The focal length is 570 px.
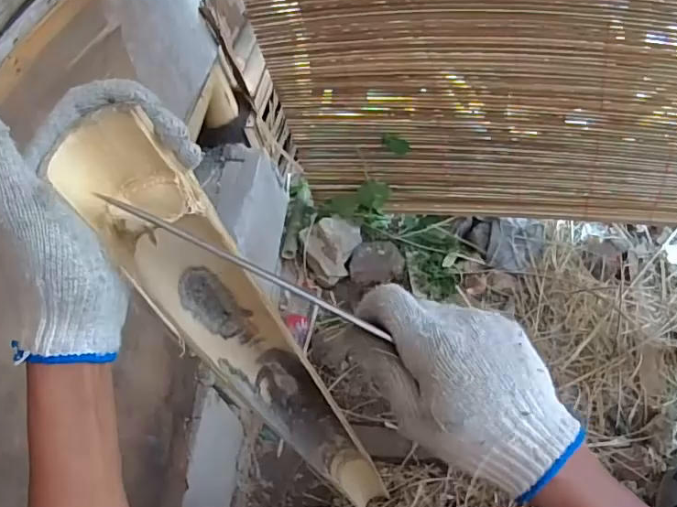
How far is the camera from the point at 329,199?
4.715 feet

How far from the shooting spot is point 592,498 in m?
0.27

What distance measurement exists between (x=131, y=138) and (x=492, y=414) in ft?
0.79

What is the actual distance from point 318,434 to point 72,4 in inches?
25.92

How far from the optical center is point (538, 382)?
30.9cm

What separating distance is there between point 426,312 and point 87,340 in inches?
7.21

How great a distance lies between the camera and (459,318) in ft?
1.02

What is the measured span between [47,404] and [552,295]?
3.944 ft

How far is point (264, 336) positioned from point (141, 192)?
0.21 meters

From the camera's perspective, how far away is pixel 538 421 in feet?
0.96

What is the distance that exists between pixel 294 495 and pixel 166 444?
1.173 feet

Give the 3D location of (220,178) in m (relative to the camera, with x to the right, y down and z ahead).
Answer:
(-0.265, -0.175, 1.264)

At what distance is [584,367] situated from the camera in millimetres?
1125

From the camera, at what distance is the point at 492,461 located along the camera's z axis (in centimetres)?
28.8

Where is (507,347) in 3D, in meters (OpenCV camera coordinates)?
(0.097, 0.051, 0.308)

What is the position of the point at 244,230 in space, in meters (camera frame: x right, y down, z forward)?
(-0.190, -0.049, 1.141)

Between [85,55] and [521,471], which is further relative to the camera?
[85,55]

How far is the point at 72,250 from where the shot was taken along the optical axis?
0.23 metres

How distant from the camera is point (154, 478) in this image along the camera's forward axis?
750 millimetres
